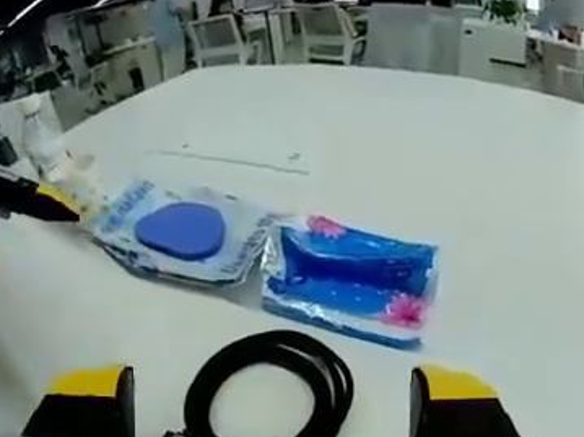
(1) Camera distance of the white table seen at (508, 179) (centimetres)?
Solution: 37.8 cm.
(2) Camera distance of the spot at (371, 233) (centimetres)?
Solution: 32.6 cm.
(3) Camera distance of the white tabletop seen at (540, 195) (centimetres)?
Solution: 34.3 cm.
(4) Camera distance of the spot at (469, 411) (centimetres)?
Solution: 7.2 cm.
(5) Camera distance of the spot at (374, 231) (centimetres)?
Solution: 32.7 cm.
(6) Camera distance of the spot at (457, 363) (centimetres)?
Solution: 20.4 cm.
